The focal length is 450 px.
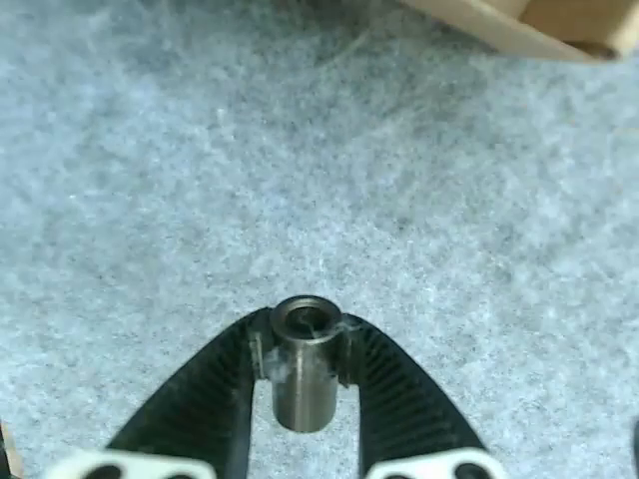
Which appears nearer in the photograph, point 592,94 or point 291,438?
point 592,94

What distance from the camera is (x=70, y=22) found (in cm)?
13.6

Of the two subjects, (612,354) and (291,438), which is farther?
(291,438)

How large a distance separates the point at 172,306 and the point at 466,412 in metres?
0.133

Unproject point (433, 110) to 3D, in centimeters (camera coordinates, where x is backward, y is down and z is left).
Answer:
(-14.6, -4.2, -3.3)

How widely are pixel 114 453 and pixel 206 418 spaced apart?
0.056 feet

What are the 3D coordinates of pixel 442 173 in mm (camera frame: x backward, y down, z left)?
(-155, -23, -38)

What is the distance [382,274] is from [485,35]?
0.088 m

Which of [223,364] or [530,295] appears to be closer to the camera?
[223,364]

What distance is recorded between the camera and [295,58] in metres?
0.140

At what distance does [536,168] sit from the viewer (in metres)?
0.153

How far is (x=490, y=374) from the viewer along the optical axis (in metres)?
0.189

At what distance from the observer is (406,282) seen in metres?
0.173

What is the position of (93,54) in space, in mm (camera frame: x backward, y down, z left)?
(-140, -58, 74)

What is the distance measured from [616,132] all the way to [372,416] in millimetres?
125

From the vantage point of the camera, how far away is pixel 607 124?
147 mm

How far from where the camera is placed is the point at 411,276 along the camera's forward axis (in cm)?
17.1

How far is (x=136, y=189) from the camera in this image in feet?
0.520

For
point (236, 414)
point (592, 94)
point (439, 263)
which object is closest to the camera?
point (236, 414)

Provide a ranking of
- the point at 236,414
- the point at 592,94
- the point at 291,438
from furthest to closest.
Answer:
the point at 291,438
the point at 592,94
the point at 236,414

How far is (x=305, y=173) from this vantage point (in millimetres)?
155
